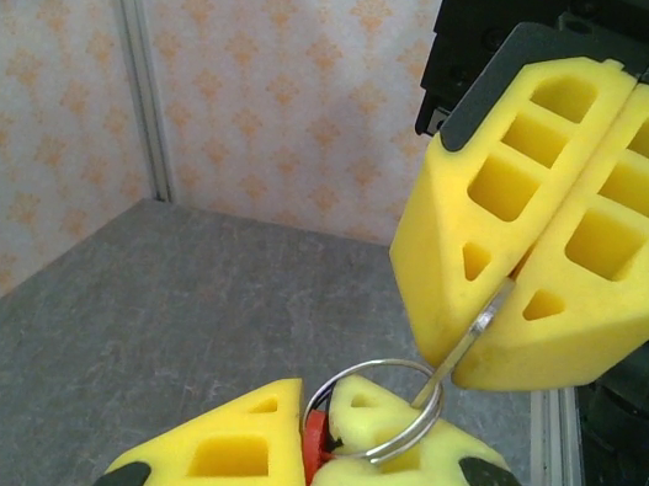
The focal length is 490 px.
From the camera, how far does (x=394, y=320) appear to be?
0.64 m

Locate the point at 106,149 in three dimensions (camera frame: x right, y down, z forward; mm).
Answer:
(-378, -162, 820)

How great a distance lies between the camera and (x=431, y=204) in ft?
0.29

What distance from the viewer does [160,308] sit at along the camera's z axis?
0.66m

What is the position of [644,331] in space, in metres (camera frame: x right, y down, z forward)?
(0.052, 0.014, 0.080)

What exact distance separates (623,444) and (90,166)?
81.0 cm

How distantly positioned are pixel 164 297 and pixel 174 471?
65.3 centimetres

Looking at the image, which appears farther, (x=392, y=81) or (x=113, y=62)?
(x=113, y=62)

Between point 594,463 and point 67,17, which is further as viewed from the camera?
point 67,17

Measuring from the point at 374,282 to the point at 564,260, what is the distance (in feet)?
2.08

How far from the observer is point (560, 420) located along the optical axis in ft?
1.67

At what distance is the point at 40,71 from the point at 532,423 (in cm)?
77.6

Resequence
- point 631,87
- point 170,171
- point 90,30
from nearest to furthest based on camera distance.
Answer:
point 631,87, point 90,30, point 170,171

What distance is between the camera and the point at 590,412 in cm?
47.5

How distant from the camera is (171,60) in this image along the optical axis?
0.82 metres

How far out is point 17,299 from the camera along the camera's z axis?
2.197ft

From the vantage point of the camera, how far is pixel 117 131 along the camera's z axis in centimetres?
83.6

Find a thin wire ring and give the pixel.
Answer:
[395,444]
